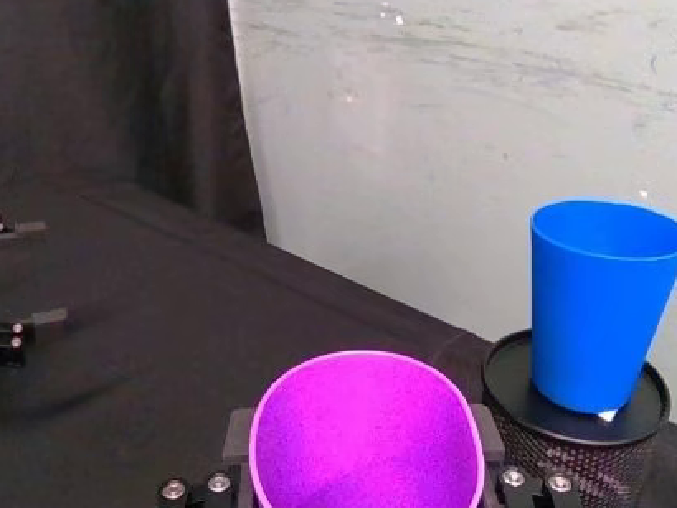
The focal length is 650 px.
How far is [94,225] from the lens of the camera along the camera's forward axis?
70.0cm

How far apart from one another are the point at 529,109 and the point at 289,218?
485mm

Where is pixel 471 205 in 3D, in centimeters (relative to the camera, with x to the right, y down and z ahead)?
(16.4, -6.1, 81.3)

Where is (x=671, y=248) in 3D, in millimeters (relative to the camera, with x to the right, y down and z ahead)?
(140, -3, 278)

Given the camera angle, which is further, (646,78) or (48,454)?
(646,78)

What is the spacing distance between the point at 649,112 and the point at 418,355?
0.342 metres

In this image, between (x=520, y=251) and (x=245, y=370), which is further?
(x=520, y=251)

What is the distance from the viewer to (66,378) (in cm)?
46.6

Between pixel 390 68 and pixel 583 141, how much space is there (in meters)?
0.266

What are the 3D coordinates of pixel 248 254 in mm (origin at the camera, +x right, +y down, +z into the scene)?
(-88, 0, 633)

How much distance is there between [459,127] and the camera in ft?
2.565

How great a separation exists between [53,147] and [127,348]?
1.443 ft

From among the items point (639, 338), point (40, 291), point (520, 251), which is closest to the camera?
point (639, 338)

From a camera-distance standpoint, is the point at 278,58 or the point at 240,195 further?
the point at 240,195

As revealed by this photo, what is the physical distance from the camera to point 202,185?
39.47 inches

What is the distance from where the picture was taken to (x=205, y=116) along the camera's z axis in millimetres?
963

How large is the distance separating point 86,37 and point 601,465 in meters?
0.760

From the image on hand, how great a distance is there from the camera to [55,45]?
0.774 meters

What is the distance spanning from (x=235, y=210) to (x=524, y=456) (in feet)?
2.613

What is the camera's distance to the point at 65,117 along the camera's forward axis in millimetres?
816

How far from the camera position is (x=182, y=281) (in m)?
0.592

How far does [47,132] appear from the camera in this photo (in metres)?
0.809

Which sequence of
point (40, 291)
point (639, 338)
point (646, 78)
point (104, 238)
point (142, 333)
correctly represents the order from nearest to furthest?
point (639, 338) → point (142, 333) → point (40, 291) → point (646, 78) → point (104, 238)
